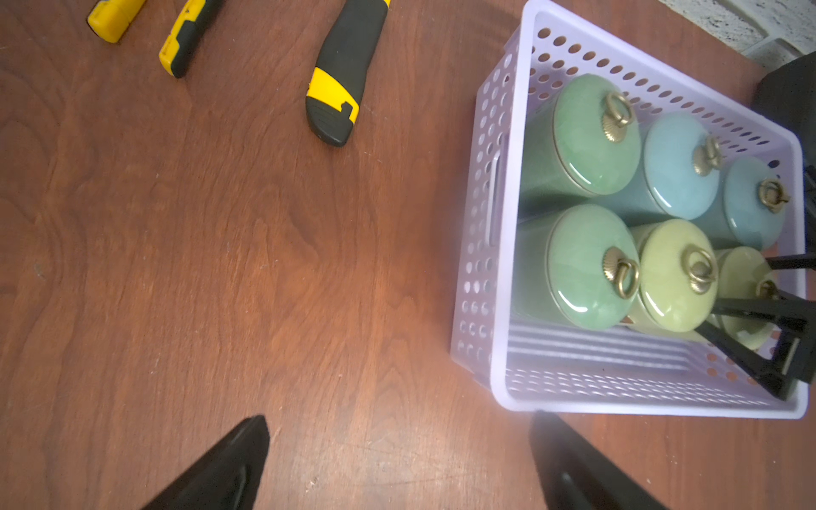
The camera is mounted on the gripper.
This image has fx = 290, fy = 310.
1. In this wrist-cam shot, is the yellow-black knife at (344, 75) on the left or the right side of the fingers? Reply in plain English.
From the hand's current position, the yellow-black knife at (344, 75) is to the left.
2. Hey, is the hand aimed at the lavender basket at (499, 221) to within about 4 cm? Yes or no?
no
3. Find the depth of the lavender basket at (499, 221). Reply in plain English.
Along the camera's viewing axis, the lavender basket at (499, 221) is 18 cm out.
